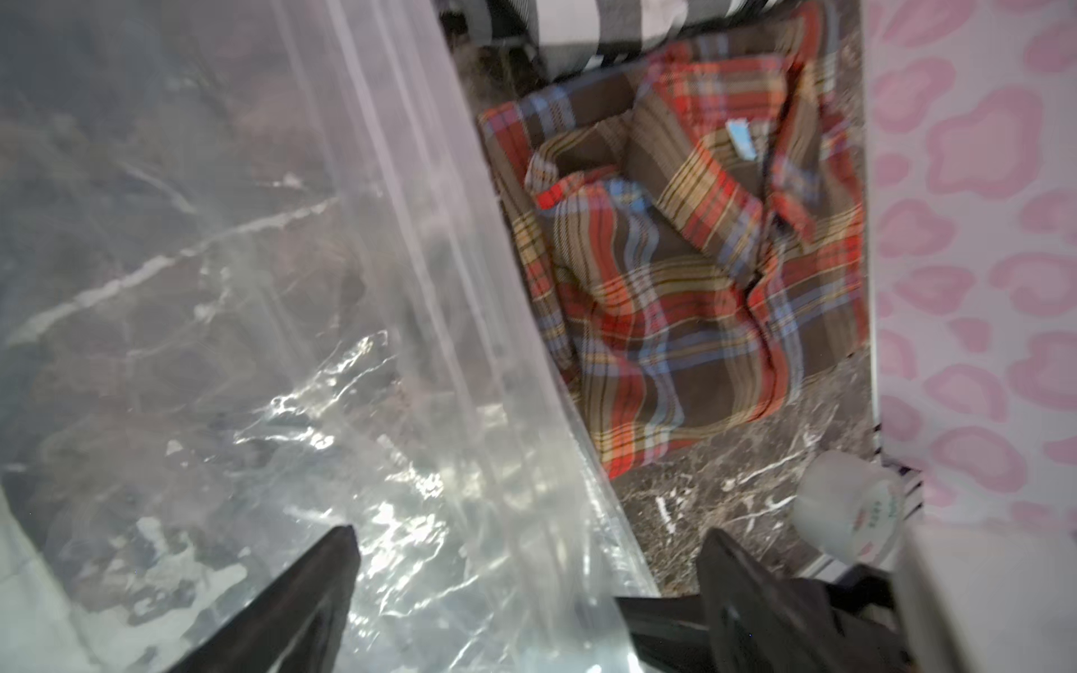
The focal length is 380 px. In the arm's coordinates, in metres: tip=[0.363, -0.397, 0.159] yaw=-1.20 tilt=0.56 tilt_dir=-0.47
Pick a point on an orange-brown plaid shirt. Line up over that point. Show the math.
Orange-brown plaid shirt: at (670, 279)
Going straight down, the gripper lands at: (429, 402)
Gap right in the picture ≈ 0.146 m
Gap up in the picture ≈ 0.068 m
Picture right, in the arm's axes = (cos(yaw), sin(yaw)) = (cos(-1.20), sin(-1.20)) = (0.362, -0.932)
Picture up, in the arm's axes = (-sin(yaw), cos(yaw)) = (0.932, 0.362)
Move = gap right * picture right + gap up * picture up = 0.146 * (0.362, -0.932) + 0.068 * (0.932, 0.362) = (0.116, -0.111) m
Target = tip + move = (0.363, -0.397) + (0.116, -0.111) = (0.479, -0.508) m
Length of the move = sqrt(0.116^2 + (-0.111)^2) = 0.161 m
Lined up to begin with (within 0.02 m)? 0.161 >= 0.02, so no
